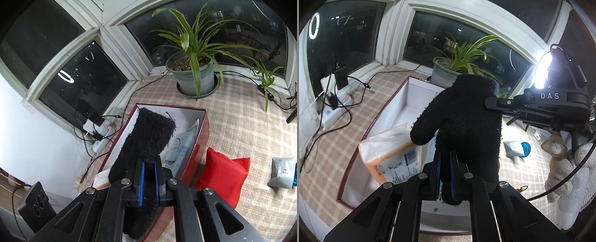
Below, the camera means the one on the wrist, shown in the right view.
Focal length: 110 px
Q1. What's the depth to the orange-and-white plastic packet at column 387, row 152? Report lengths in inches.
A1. 5 inches.

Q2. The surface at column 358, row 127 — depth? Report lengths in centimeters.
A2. 23 centimeters.

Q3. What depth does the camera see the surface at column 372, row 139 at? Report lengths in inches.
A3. 5 inches.

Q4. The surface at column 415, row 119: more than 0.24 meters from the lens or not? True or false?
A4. True.

